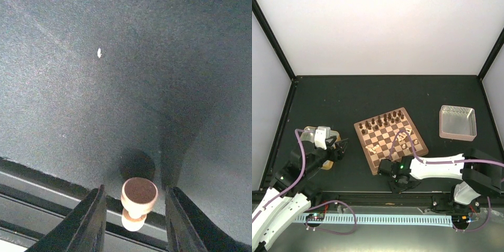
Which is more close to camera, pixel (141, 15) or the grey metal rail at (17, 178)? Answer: pixel (141, 15)
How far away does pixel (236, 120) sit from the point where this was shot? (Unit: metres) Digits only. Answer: 0.079
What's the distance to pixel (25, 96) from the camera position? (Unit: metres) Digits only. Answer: 0.085
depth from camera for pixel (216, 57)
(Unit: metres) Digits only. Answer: 0.069
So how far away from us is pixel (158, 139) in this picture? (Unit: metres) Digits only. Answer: 0.086
